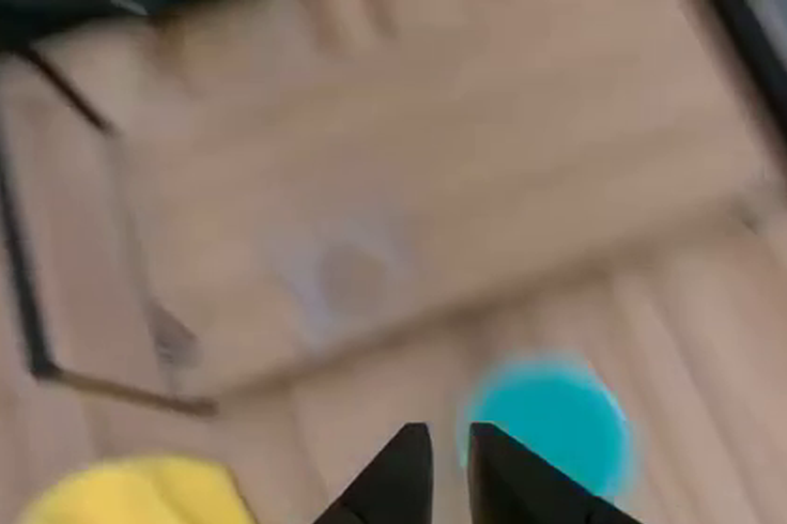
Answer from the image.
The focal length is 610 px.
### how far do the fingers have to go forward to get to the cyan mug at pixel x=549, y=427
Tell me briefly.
Still 0.187 m.

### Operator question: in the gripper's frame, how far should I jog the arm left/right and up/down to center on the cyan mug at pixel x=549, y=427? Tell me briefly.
Move the gripper 0.068 m right and 0.098 m down.

